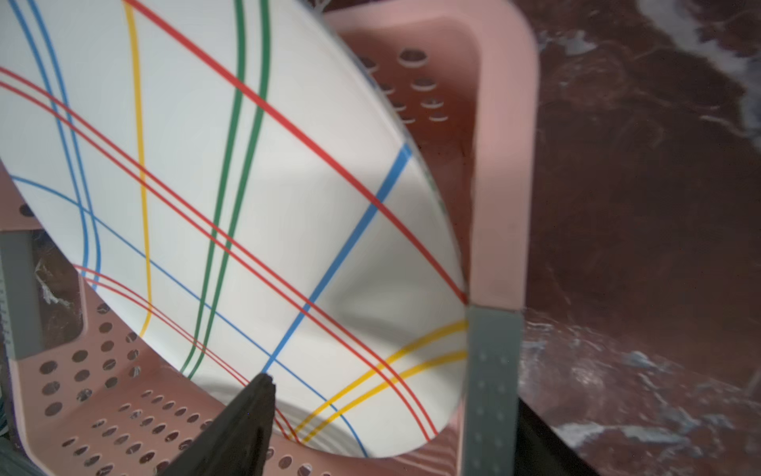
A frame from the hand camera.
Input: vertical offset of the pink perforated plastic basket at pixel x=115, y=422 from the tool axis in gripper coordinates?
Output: down by 115 mm
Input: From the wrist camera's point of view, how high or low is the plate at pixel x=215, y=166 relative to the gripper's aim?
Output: up by 68 mm
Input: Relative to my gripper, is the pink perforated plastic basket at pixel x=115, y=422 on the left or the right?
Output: left
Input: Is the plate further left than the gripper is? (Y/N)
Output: Y
